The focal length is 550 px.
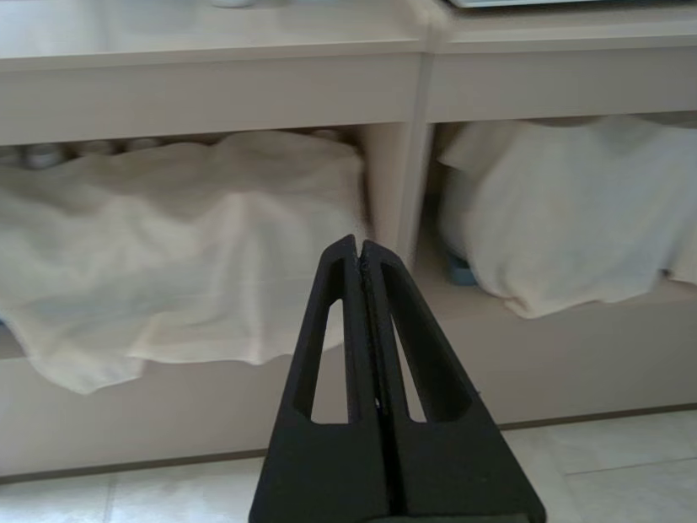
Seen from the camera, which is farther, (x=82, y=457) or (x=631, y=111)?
(x=82, y=457)

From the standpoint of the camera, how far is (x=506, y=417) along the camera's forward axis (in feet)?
4.024

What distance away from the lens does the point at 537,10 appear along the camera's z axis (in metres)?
0.749

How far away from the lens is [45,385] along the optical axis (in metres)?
0.916

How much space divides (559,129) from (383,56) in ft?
1.215

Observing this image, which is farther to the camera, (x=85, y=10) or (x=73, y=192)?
(x=73, y=192)

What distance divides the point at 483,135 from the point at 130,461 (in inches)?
37.20

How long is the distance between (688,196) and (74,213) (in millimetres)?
1046

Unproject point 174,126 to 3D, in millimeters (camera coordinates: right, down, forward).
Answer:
(-214, -165, 663)

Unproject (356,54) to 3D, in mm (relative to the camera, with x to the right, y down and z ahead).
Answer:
(9, -241, 646)

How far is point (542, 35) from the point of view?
682 mm

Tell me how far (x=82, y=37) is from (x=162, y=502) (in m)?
0.898

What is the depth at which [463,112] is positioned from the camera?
0.727 m

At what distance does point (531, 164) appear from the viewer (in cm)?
91.5

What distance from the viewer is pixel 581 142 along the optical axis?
91.1 cm

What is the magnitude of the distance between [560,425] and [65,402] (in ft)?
3.504

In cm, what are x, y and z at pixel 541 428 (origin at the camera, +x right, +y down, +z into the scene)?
(44.4, 38.7, 127.7)

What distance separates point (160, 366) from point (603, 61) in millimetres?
810

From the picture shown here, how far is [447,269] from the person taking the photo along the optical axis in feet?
3.525

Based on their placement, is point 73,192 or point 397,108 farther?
point 73,192

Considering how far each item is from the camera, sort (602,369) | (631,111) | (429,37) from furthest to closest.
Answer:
(602,369)
(631,111)
(429,37)

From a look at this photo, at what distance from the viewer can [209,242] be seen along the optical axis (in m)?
0.881

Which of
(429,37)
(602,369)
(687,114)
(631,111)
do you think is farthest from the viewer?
(602,369)
